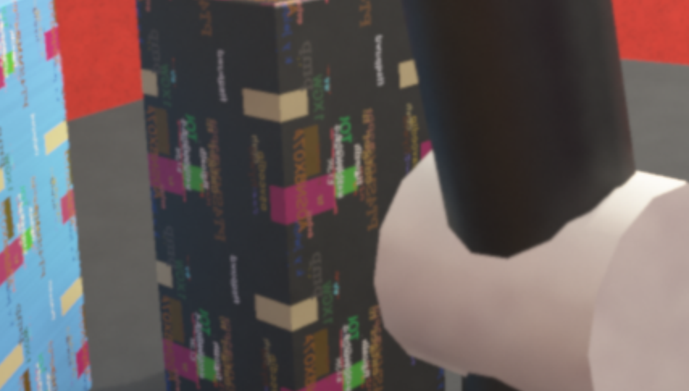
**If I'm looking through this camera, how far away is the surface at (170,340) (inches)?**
18.9 inches.

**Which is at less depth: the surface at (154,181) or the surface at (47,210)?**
The surface at (154,181).

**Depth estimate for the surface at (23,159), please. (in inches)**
21.5 inches.

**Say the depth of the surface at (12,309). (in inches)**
21.1 inches.

